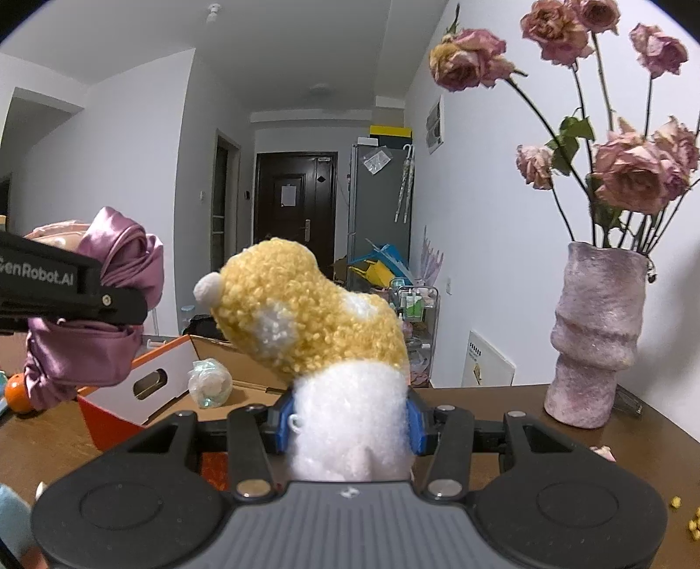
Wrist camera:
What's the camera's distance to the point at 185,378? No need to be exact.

About 43 cm

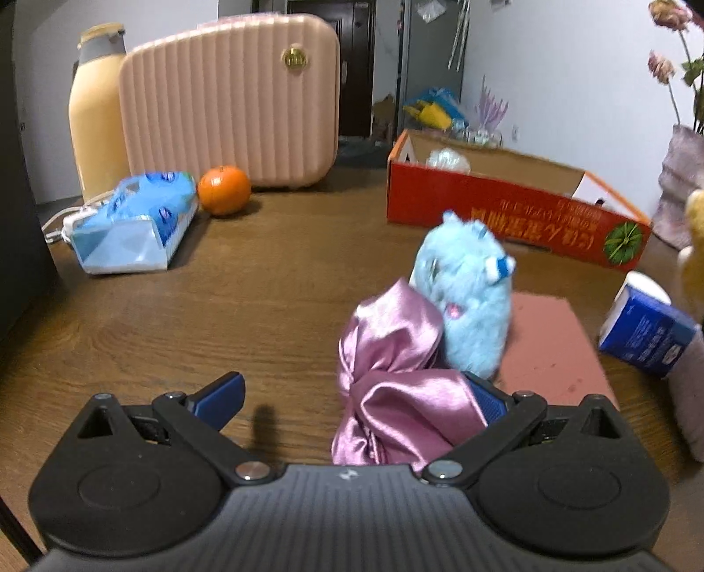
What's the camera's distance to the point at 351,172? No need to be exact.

About 50 cm

